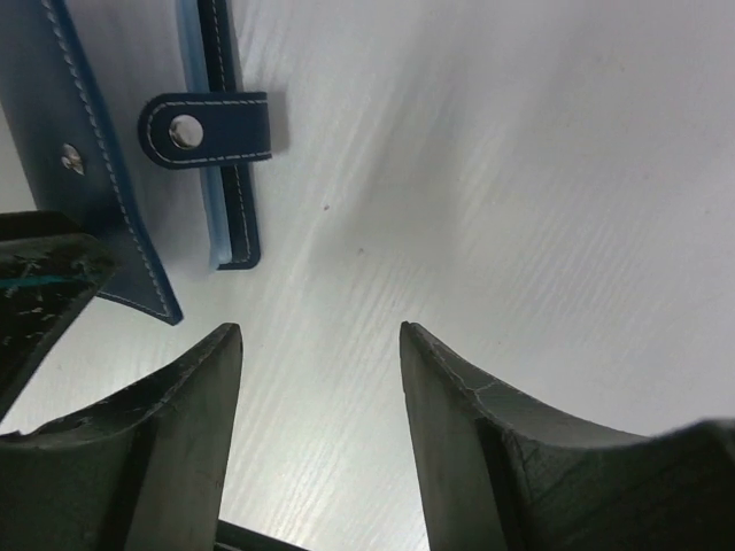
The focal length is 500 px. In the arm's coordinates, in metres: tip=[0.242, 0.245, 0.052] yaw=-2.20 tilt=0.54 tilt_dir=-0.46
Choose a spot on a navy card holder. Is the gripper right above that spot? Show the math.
Navy card holder: at (199, 129)
Where the gripper would land: (331, 278)
Gap right in the image ≈ -0.037 m
Gap up in the image ≈ 0.057 m
Image right, in the arm's axes = (cos(yaw), sin(yaw)) = (cos(-2.20), sin(-2.20)) = (-0.589, -0.808)
Image up, in the arm's axes = (-sin(yaw), cos(yaw)) = (0.808, -0.589)
Move = gap right × image right + gap up × image up = -0.037 × (-0.589, -0.808) + 0.057 × (0.808, -0.589) = (0.068, -0.004) m
New position = tip + move = (0.242, 0.245) + (0.068, -0.004) = (0.310, 0.241) m
Distance to move = √(0.068² + (-0.004)²) = 0.068 m
Lined up (within 0.02 m)? 0.068 ≥ 0.02, so no
